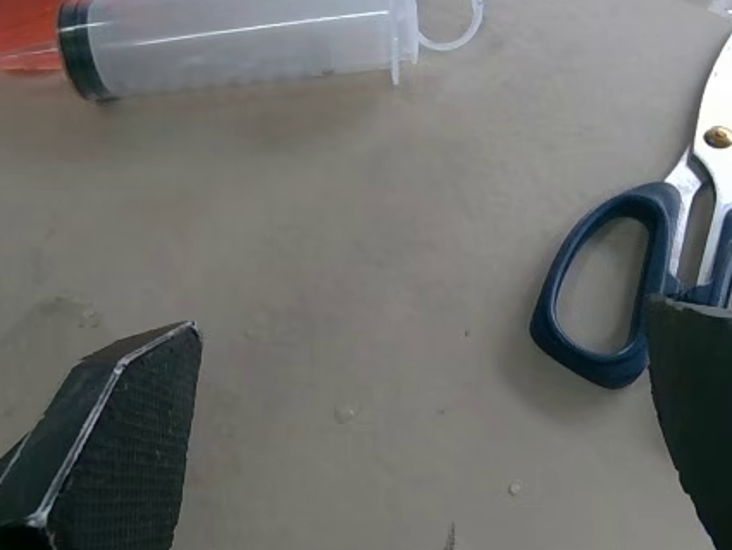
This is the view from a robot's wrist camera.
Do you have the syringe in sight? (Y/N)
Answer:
Y
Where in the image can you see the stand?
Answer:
Not in the image
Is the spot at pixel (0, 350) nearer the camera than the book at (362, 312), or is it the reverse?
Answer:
Not visible
